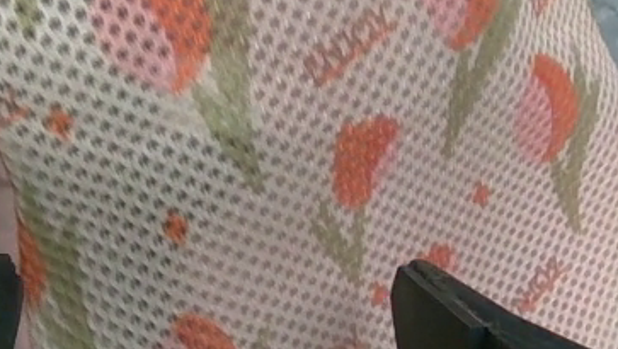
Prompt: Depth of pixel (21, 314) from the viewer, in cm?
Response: Approximately 14.1cm

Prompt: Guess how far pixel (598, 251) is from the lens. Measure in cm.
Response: Approximately 21.0cm

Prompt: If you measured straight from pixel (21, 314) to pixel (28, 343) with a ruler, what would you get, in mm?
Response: Approximately 6mm

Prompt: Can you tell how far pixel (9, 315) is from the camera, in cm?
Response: Approximately 13.6cm

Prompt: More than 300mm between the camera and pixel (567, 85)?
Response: No

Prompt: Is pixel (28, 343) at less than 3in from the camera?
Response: No

